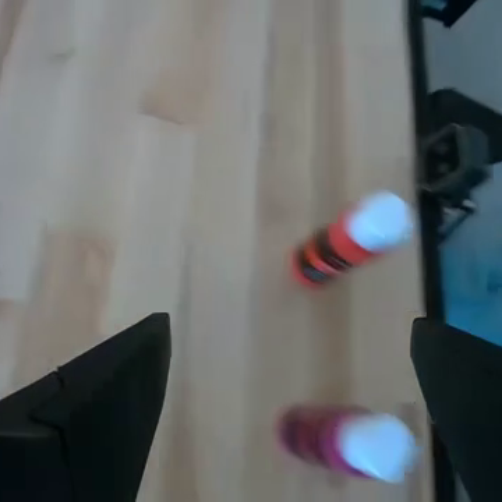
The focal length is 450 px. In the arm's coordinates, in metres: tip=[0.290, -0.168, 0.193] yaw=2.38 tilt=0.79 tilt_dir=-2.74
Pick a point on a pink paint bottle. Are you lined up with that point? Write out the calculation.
Pink paint bottle: pixel (349, 439)
Going straight down, the gripper lands at: (154, 388)
Offset right in the picture: about 0.075 m
Offset up in the picture: about -0.027 m
Picture right, in the arm's axes = (cos(yaw), sin(yaw)) = (cos(2.38), sin(2.38)) = (-0.724, 0.690)
Picture up, in the arm's axes = (-sin(yaw), cos(yaw)) = (-0.690, -0.724)
Move = offset right * picture right + offset up * picture up = 0.075 * (-0.724, 0.690) + (-0.027) * (-0.690, -0.724) = (-0.036, 0.071) m
Goal = tip + move = (0.290, -0.168) + (-0.036, 0.071) = (0.254, -0.097) m
Length of the move = sqrt((-0.036)^2 + 0.071^2) = 0.080 m
Lined up (within 0.02 m)? 0.080 >= 0.02, so no
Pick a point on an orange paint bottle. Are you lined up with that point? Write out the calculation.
Orange paint bottle: pixel (370, 229)
Going straight down, the gripper lands at: (154, 388)
Offset right in the picture: about 0.088 m
Offset up in the picture: about 0.076 m
Picture right, in the arm's axes = (cos(yaw), sin(yaw)) = (cos(2.38), sin(2.38)) = (-0.724, 0.690)
Picture up, in the arm's axes = (-sin(yaw), cos(yaw)) = (-0.690, -0.724)
Move = offset right * picture right + offset up * picture up = 0.088 * (-0.724, 0.690) + 0.076 * (-0.690, -0.724) = (-0.116, 0.006) m
Goal = tip + move = (0.290, -0.168) + (-0.116, 0.006) = (0.174, -0.162) m
Length of the move = sqrt((-0.116)^2 + 0.006^2) = 0.116 m
Lined up (within 0.02 m)? 0.116 >= 0.02, so no
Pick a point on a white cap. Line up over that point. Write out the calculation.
White cap: pixel (377, 441)
Going straight down, the gripper lands at: (154, 388)
Offset right in the picture: about 0.081 m
Offset up in the picture: about -0.027 m
Picture right, in the arm's axes = (cos(yaw), sin(yaw)) = (cos(2.38), sin(2.38)) = (-0.724, 0.690)
Picture up, in the arm's axes = (-sin(yaw), cos(yaw)) = (-0.690, -0.724)
Move = offset right * picture right + offset up * picture up = 0.081 * (-0.724, 0.690) + (-0.027) * (-0.690, -0.724) = (-0.040, 0.075) m
Goal = tip + move = (0.290, -0.168) + (-0.040, 0.075) = (0.250, -0.093) m
Length of the move = sqrt((-0.040)^2 + 0.075^2) = 0.085 m
Lined up before moving (within 0.02 m)? 0.085 >= 0.02, so no
